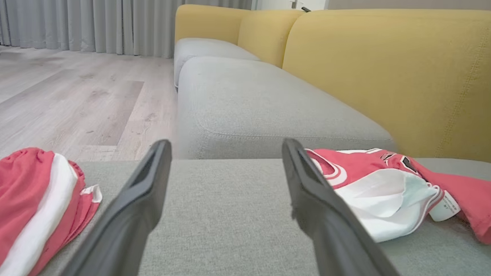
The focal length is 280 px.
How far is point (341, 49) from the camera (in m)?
1.089
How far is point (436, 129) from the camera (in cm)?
68.2
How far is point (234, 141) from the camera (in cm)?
62.5
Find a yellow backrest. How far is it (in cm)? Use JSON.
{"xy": [443, 72], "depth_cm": 66.3}
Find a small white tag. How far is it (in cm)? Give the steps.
Pixel: (445, 209)
Endpoints: (431, 217), (454, 199)
Size in the image = sqrt((454 - 431)^2 + (217 - 199)^2) = 29 px
Actual size: about 3.2 cm
Distance = focal length * actual size / size in the image = 280 * 3.2 / 29 = 30.9 cm
